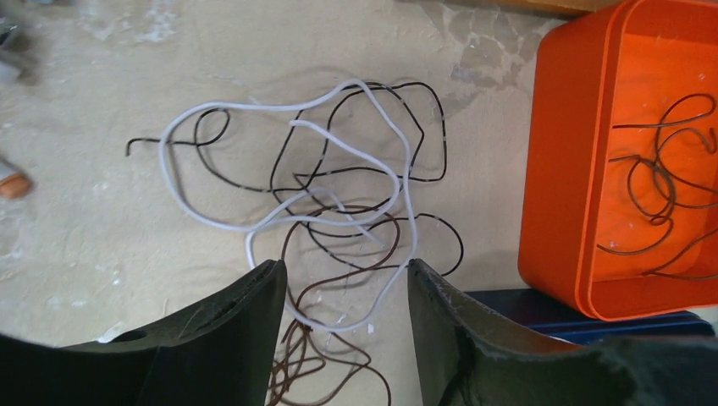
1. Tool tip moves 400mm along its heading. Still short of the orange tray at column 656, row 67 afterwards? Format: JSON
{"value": false}
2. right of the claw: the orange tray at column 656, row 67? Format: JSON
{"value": true}
